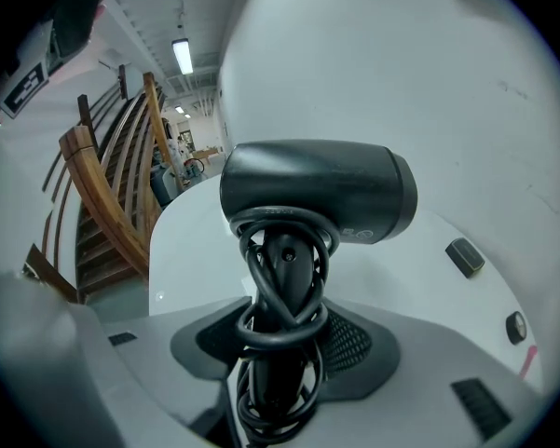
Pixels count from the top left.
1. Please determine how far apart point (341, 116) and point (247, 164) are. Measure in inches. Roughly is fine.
19
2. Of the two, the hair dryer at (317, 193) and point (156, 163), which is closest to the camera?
hair dryer at (317, 193)
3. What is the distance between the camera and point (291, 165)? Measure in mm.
77
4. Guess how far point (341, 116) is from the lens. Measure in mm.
364
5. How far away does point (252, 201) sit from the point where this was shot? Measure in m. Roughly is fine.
0.08
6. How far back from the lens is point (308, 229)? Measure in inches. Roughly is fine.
3
